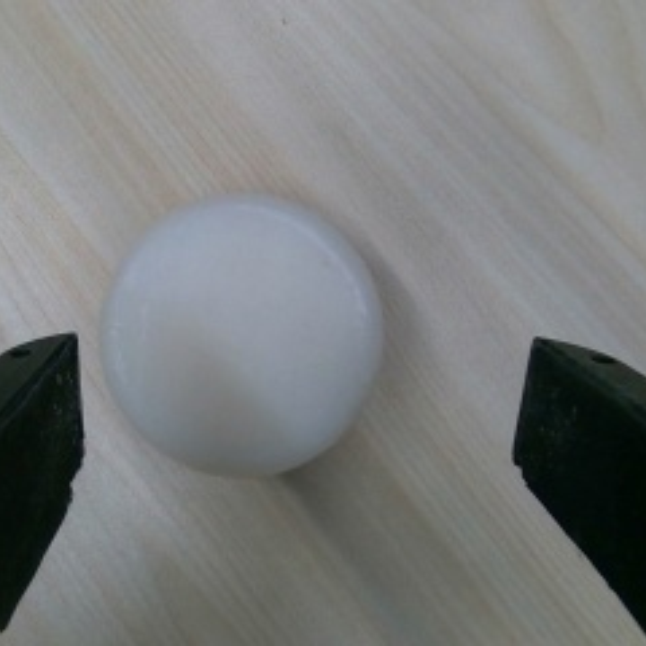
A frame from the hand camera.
| the white round soap near (240, 340) distance from lens | 13 cm |
| the white round soap near (240, 340) est. width | 6 cm |
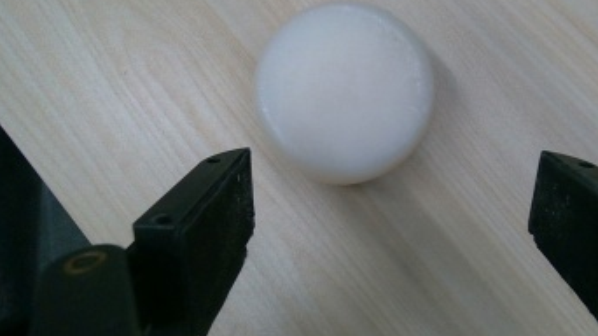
| the white round soap near (345, 84) distance from lens | 13 cm |
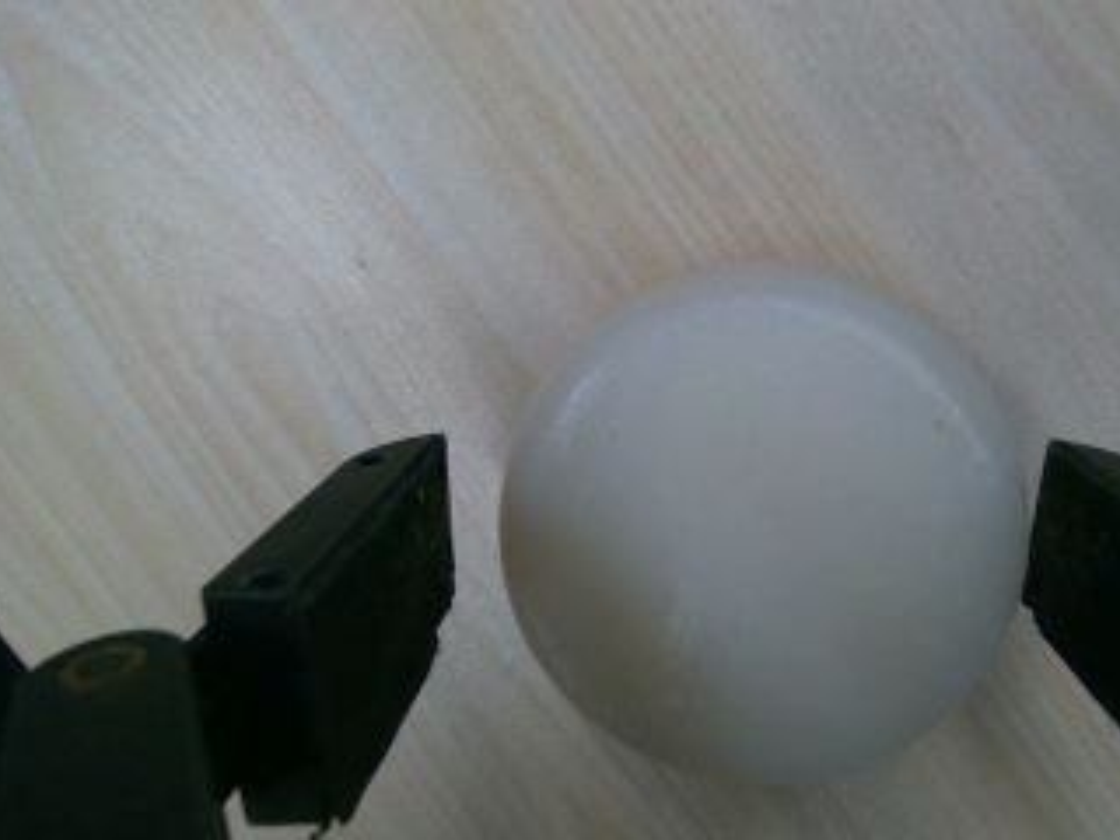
| the white round soap near (764, 495) distance from lens | 9 cm |
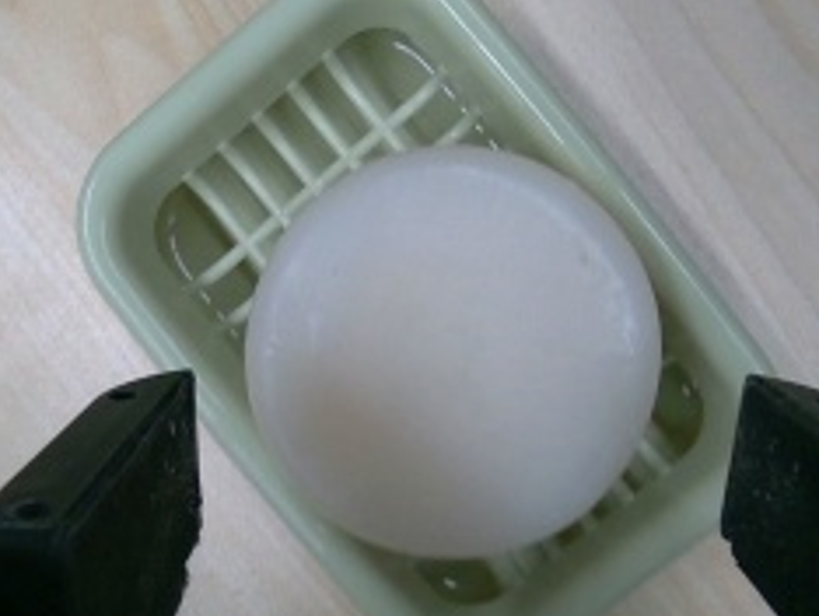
| the pale green soap dish near (369, 71) distance from lens | 14 cm |
